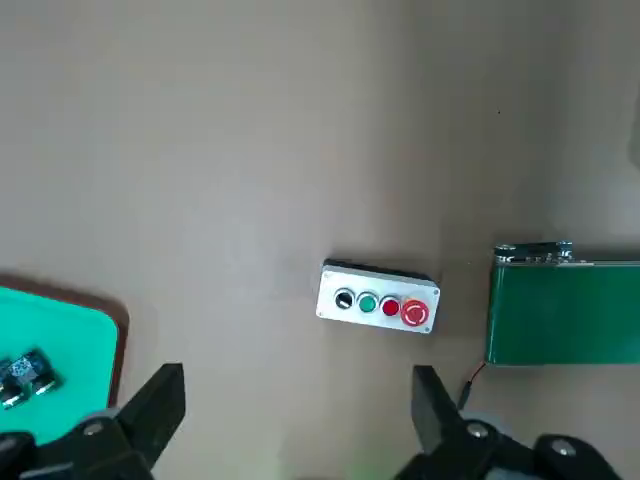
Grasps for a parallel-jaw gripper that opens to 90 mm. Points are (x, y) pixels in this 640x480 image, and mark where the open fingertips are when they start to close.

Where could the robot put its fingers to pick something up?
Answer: [[377, 328], [387, 270]]

